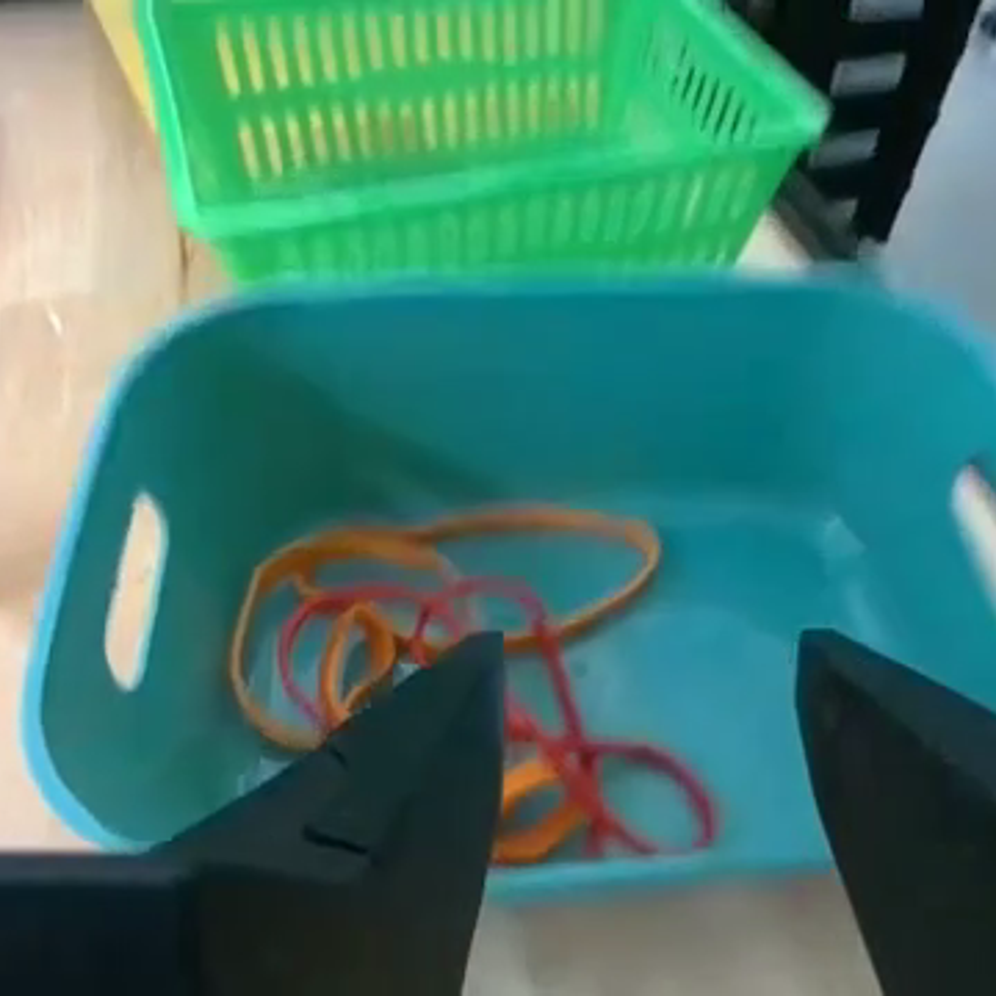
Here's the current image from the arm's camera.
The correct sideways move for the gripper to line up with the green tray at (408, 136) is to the left.
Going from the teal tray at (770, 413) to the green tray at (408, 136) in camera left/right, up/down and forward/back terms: 93 mm to the left, 98 mm up and 99 mm forward.
